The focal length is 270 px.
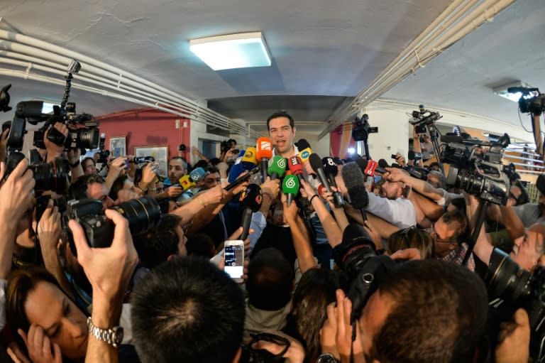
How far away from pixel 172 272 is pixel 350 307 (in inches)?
19.2

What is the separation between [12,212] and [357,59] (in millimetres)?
3850

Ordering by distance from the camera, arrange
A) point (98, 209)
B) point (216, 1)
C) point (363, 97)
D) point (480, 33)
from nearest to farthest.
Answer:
1. point (98, 209)
2. point (216, 1)
3. point (480, 33)
4. point (363, 97)

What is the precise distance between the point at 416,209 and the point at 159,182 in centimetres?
304

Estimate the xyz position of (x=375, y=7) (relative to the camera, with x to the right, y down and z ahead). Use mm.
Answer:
(938, -1590, 2496)

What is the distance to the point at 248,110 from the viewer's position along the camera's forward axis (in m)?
7.51

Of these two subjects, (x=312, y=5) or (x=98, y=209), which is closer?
(x=98, y=209)

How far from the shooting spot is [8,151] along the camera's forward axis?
1580 millimetres

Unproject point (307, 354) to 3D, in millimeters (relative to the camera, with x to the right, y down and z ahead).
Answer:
(118, 580, 918)

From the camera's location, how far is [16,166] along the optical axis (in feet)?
3.40

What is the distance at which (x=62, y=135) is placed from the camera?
6.18 feet

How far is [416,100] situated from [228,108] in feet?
14.7

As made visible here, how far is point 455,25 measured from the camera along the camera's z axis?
2.42 metres

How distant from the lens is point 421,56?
9.54ft

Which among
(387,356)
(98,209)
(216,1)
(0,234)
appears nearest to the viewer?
(387,356)

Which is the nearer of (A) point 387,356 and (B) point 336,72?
(A) point 387,356

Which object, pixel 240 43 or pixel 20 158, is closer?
pixel 20 158

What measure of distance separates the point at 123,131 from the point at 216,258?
597 cm

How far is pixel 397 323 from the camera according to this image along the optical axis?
0.61 m

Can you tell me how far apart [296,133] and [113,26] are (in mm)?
8178

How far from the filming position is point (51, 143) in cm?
187

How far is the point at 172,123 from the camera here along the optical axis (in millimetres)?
5973

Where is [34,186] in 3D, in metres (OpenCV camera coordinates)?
(-1.00, 0.02, 1.15)
